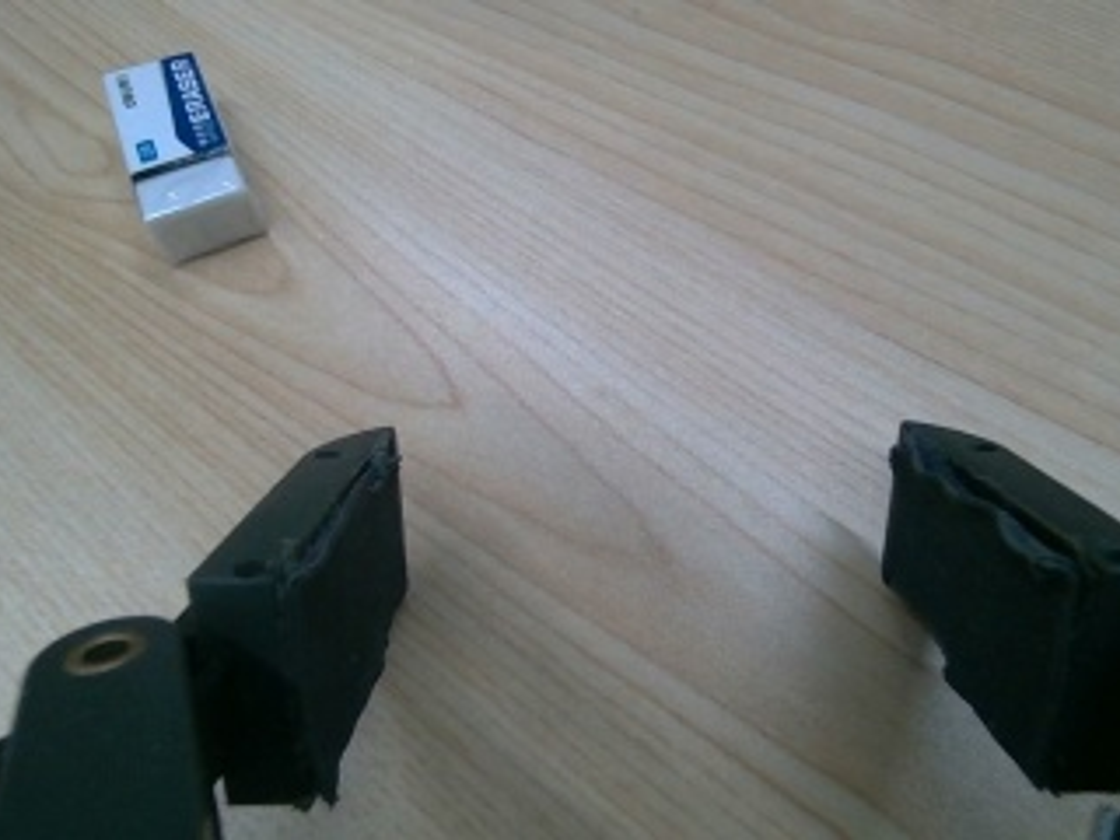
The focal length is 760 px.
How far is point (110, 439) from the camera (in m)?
0.117
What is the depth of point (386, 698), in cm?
9.8
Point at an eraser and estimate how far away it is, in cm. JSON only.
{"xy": [201, 208], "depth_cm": 12.8}
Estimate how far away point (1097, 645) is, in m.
0.061
